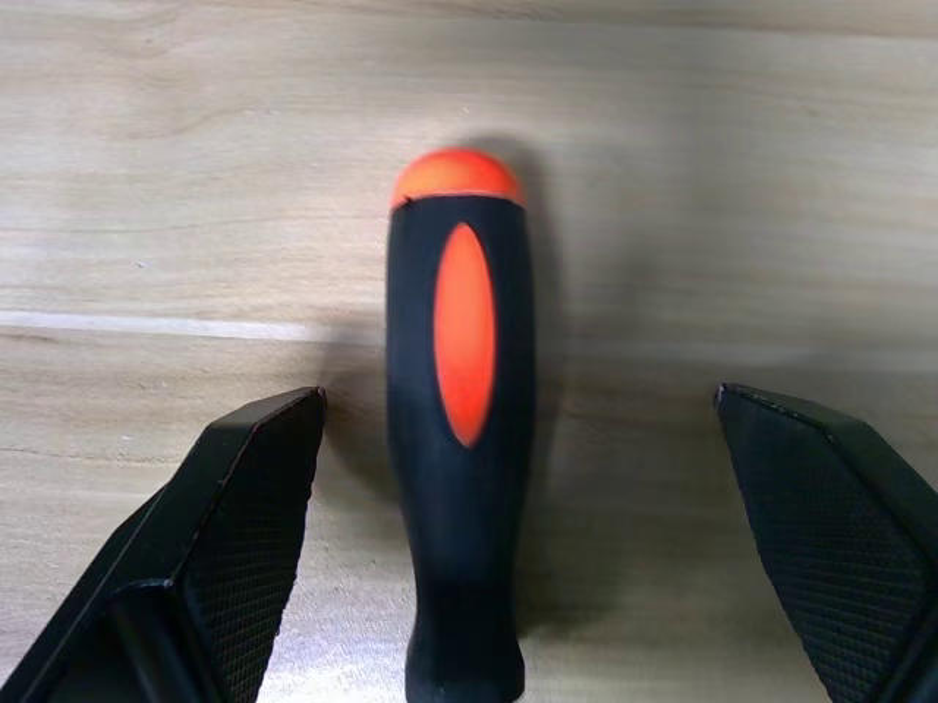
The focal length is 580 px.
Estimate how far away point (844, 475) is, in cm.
6.8
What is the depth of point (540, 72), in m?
0.119
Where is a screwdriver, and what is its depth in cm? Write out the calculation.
Position in the image: (458, 423)
Edges: (389, 425), (532, 425)
Span in the image = 532 - 389 = 143 px
True span: about 2.3 cm
Distance = focal length * true span / span in the image = 580 * 2.3 / 143 = 9.3 cm
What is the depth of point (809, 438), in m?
0.075
